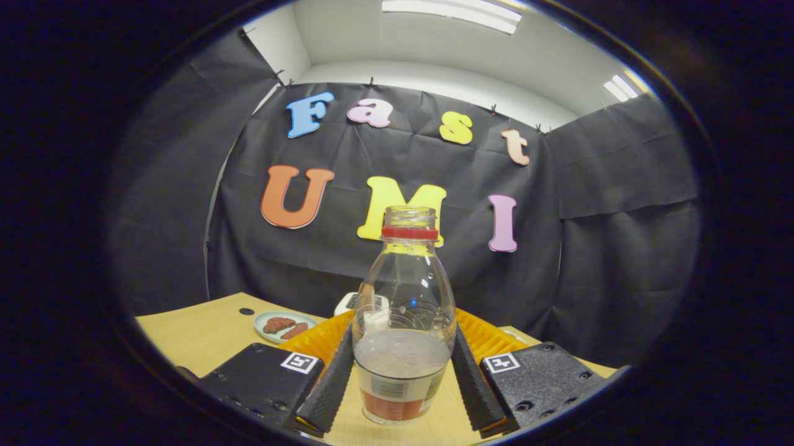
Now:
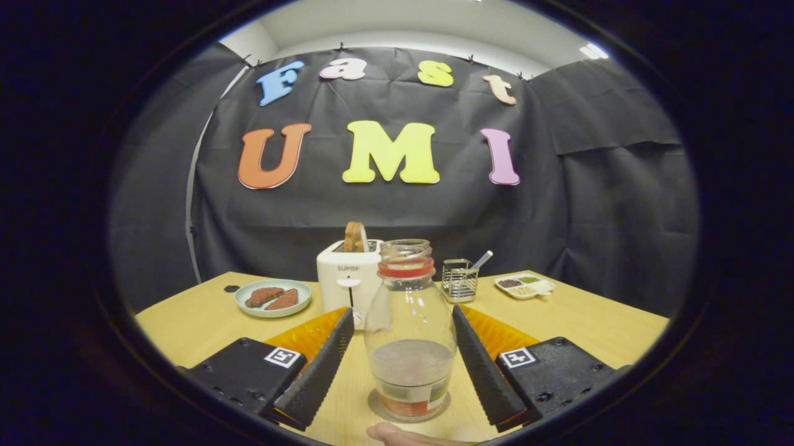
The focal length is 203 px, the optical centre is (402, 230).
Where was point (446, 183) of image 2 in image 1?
[448, 248]
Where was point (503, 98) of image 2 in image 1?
[517, 158]
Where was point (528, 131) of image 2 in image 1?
[535, 194]
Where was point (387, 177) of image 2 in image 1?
hidden
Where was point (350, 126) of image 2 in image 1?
[369, 181]
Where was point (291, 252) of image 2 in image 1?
[304, 289]
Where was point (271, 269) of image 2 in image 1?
[283, 301]
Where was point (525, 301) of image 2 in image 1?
hidden
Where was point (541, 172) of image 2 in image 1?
[540, 237]
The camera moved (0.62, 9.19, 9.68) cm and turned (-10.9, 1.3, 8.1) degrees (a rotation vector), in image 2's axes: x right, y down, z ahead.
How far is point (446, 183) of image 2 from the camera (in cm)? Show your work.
Same point in image 1: (448, 248)
Lens distortion: too large to triangulate
Estimated depth ~ 69.7 cm
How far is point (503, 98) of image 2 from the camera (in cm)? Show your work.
Same point in image 1: (517, 158)
Lens distortion: too large to triangulate
Estimated depth ~ 75.9 cm
